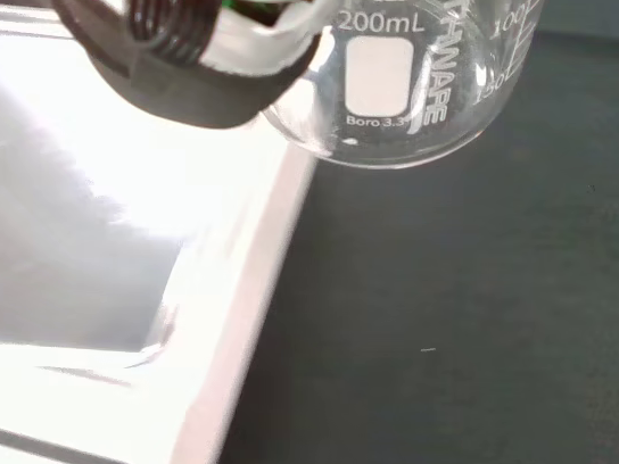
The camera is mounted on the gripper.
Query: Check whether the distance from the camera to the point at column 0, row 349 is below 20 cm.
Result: no
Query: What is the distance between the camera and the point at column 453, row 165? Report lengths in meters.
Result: ~0.345 m
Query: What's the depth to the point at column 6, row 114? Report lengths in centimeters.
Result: ~37.5 cm
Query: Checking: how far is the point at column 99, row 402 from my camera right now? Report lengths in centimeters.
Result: ~27.6 cm
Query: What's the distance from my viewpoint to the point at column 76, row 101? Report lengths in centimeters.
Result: ~37.9 cm
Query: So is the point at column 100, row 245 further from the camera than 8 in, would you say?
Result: yes
